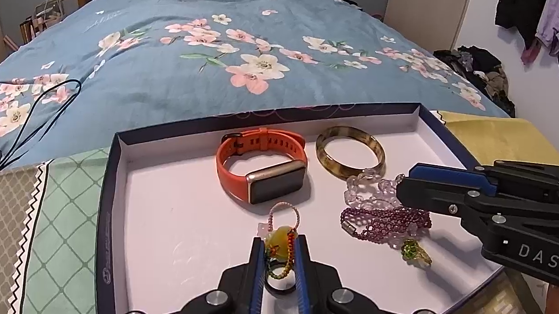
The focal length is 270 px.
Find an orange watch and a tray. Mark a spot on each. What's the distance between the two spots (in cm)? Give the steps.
Orange watch: at (278, 180), depth ≈ 17.9 cm
Tray: at (169, 228), depth ≈ 16.6 cm
Offset in the image plane ≈ 7.8 cm
Depth offset = 17.9 − 16.6 = 1.3 cm
Distance = √(offset in the image plane² + depth offset²) = √(7.8² + 1.3²) = 7.9 cm
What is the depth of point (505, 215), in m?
0.088
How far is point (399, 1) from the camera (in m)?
1.928
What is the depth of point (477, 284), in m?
0.153
